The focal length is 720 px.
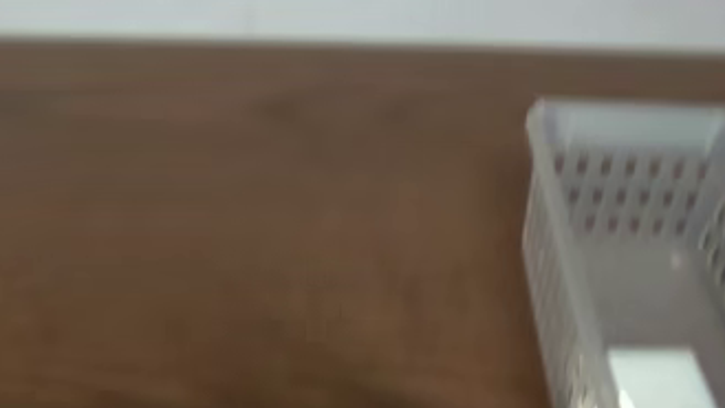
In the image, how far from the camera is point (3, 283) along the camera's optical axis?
0.386 meters

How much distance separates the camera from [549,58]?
59.0 cm

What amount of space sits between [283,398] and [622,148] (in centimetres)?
21.8

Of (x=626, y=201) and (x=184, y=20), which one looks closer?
(x=626, y=201)

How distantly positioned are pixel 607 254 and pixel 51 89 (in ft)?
1.328

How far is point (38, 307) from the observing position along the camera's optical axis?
375 millimetres

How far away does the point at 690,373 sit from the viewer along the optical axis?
1.169 ft

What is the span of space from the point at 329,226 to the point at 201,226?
76mm

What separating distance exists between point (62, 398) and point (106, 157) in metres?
0.186

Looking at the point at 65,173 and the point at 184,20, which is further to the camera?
the point at 184,20

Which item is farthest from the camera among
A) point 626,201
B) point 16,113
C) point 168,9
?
point 168,9

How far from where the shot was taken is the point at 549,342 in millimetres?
350

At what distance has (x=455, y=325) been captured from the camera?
14.83 inches

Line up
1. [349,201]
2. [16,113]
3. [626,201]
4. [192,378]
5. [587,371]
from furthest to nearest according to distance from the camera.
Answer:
[16,113] > [349,201] > [626,201] > [192,378] > [587,371]

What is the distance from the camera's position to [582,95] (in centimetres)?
55.1

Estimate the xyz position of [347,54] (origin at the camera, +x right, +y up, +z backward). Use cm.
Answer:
(-1.3, 12.1, -58.3)

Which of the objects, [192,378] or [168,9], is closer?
[192,378]

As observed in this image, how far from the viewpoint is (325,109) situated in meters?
0.522

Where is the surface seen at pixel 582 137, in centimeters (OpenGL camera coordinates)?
(11.5, 3.4, -37.6)

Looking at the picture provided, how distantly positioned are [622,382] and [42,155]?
1.241ft

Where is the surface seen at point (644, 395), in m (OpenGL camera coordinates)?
(0.137, -0.093, -0.345)

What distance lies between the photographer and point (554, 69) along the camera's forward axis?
1.896 ft

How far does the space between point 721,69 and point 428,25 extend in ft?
0.799
